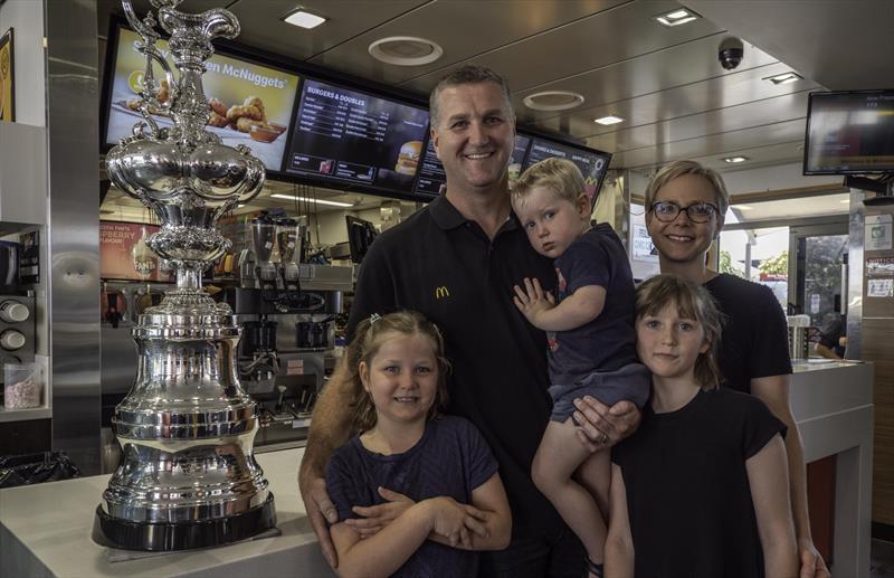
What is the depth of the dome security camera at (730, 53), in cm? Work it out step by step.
Endpoints: (730, 35), (730, 70)
Physical span ≈ 20.3 cm
Span in pixels = 70 − 35 = 35 px
Focal length ≈ 720 px
Distance = focal length × physical span ÷ span in pixels = 720 × 20.3 ÷ 35 = 417.6 cm
